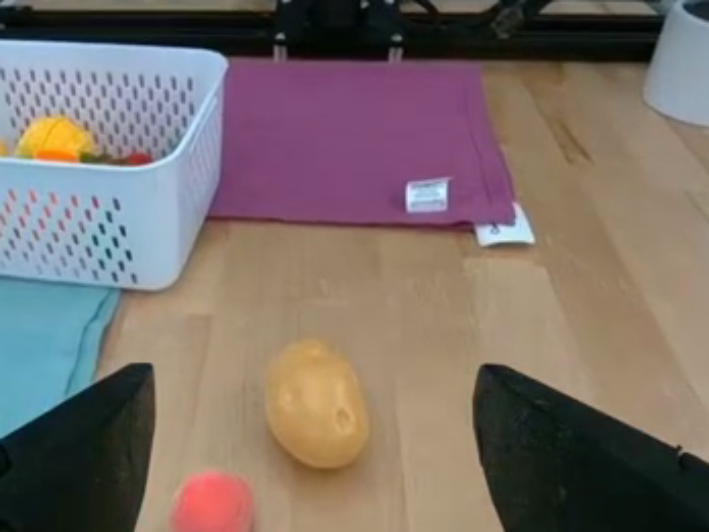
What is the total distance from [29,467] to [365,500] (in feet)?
0.724

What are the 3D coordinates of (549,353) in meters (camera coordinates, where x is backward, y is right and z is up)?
(-0.345, 0.095, -0.044)

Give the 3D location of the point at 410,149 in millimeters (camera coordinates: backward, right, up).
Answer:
(-487, 38, 83)

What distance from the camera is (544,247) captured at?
1.362ft

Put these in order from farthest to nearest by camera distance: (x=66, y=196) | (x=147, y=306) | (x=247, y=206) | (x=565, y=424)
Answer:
(x=247, y=206) > (x=147, y=306) > (x=66, y=196) > (x=565, y=424)

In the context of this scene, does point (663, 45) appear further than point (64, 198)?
Yes

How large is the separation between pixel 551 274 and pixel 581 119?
211 millimetres

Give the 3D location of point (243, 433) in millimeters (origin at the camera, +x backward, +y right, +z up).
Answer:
(-289, -50, -74)

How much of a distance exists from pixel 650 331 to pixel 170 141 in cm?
31.0

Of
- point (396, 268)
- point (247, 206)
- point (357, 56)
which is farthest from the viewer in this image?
point (357, 56)

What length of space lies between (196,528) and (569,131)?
1.390 feet

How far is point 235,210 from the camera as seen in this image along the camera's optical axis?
0.417 meters

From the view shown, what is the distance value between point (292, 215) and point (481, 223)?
0.117 meters

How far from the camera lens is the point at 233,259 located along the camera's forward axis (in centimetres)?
38.3

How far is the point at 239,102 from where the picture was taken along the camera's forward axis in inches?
20.90

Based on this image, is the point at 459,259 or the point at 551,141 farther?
the point at 551,141

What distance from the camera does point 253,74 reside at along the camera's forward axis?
1.882 feet

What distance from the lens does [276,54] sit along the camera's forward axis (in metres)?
0.609

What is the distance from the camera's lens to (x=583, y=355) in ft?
1.134

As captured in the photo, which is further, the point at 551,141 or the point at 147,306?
the point at 551,141

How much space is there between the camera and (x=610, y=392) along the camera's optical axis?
1.078ft

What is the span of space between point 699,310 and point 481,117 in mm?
223

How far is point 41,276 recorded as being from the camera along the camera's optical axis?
1.130ft
